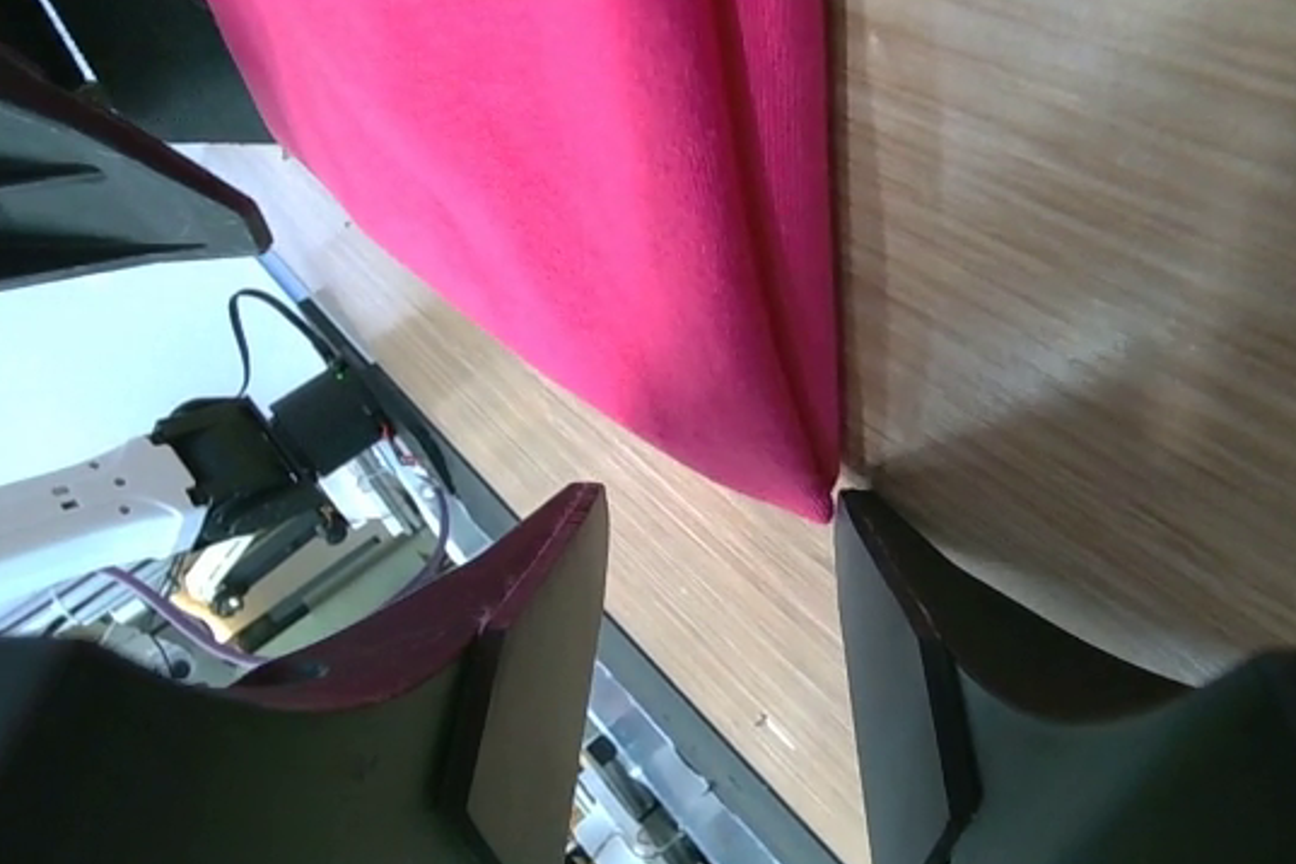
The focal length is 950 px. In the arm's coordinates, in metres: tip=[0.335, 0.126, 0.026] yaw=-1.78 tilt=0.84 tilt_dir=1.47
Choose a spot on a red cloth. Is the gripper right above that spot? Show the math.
Red cloth: at (529, 27)
Going straight down, the gripper lands at: (742, 482)
Error right in the image: about -0.033 m
Error up in the image: about 0.068 m
Image right, in the arm's axes = (cos(yaw), sin(yaw)) = (cos(-1.78), sin(-1.78)) = (-0.208, -0.978)
Image up, in the arm's axes = (-sin(yaw), cos(yaw)) = (0.978, -0.208)
Move = error right * image right + error up * image up = -0.033 * (-0.208, -0.978) + 0.068 * (0.978, -0.208) = (0.073, 0.018) m
Target = tip + move = (0.335, 0.126) + (0.073, 0.018) = (0.408, 0.144) m
Length of the move = sqrt(0.073^2 + 0.018^2) = 0.075 m
Lined up (within 0.02 m)? 0.075 >= 0.02, so no
